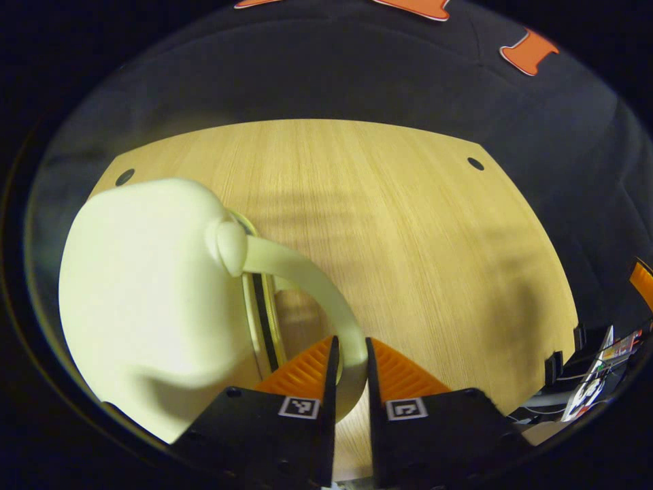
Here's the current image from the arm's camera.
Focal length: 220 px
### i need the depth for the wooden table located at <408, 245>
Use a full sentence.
The estimated depth of the wooden table located at <408, 245> from the camera is 12.2 in.

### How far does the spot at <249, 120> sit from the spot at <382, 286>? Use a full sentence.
distance from the spot at <382, 286> to the spot at <249, 120> is roughly 19.5 in

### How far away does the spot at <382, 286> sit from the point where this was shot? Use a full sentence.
The distance between the camera and the spot at <382, 286> comes out to 10.8 in.

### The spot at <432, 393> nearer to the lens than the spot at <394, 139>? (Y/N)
Y

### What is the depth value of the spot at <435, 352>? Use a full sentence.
The z-distance from the camera to the spot at <435, 352> is 9.1 in.

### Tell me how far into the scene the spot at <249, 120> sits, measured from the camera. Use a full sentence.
From where the picture was taken, the spot at <249, 120> is about 16.3 in away.

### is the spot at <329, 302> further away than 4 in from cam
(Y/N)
Y

